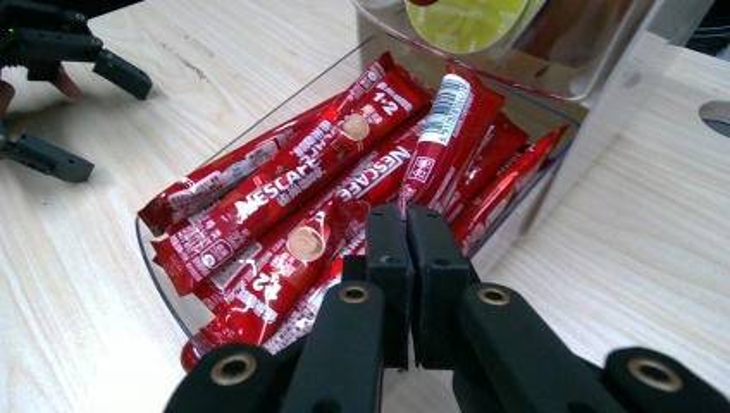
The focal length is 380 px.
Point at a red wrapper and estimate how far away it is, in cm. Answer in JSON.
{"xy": [204, 245], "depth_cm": 15.0}
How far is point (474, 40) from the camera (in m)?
0.147
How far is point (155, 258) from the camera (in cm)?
15.5
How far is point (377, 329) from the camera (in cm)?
6.1
